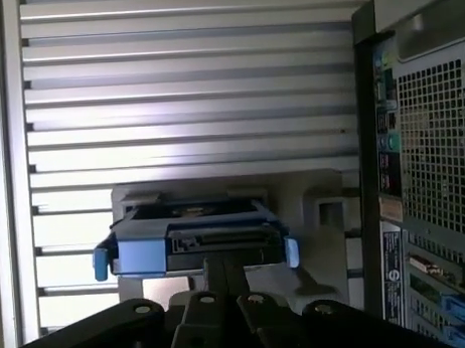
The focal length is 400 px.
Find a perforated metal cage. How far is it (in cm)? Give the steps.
Location: (438, 103)
Edge pixels: (435, 66), (443, 226)
Size in the image = √((443 − 435)² + (226 − 66)²) = 160 px
Real size ≈ 11.1 cm
Distance from the camera = focal length × real size ÷ size in the image = 400 × 11.1 ÷ 160 = 27.8 cm
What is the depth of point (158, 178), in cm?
37.6
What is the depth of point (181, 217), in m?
0.274
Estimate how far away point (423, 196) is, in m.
0.293
